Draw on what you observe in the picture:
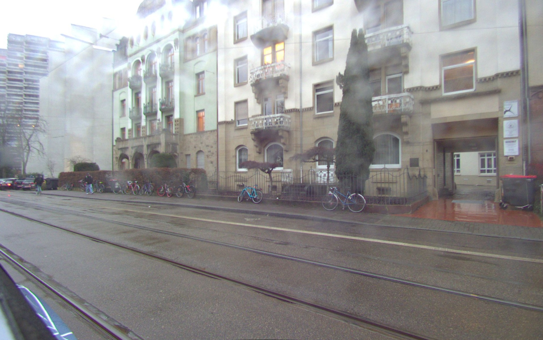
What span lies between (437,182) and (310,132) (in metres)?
7.96

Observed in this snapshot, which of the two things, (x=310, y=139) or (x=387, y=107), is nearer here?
(x=387, y=107)

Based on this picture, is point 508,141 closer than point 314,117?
Yes

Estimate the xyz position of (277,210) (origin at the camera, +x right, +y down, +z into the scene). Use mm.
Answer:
(405, 1663, 11734)

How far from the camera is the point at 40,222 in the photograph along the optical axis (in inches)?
366

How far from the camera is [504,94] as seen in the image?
12799mm

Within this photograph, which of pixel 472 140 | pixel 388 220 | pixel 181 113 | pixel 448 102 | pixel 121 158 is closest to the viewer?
pixel 388 220

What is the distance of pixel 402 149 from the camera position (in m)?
15.2

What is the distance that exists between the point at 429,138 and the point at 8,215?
19.2 meters

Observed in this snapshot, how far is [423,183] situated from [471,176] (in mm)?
25842

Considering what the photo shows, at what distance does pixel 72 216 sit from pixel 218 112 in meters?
15.3

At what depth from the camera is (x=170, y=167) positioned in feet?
71.8

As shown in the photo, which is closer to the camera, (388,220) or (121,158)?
(388,220)

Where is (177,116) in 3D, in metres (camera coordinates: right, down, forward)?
(-8.67, -4.90, 27.28)

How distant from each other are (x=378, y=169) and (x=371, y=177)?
572 cm

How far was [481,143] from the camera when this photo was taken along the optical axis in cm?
1770

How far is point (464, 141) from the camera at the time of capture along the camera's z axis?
55.0 feet

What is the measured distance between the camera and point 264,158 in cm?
2112

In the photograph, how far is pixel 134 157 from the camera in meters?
29.8

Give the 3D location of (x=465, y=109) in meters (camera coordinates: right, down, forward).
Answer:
(9.61, -2.79, 13.66)

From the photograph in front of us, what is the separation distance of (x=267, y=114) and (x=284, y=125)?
4373 mm

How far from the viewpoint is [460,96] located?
1371cm

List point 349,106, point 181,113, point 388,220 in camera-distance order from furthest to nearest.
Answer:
1. point 181,113
2. point 349,106
3. point 388,220
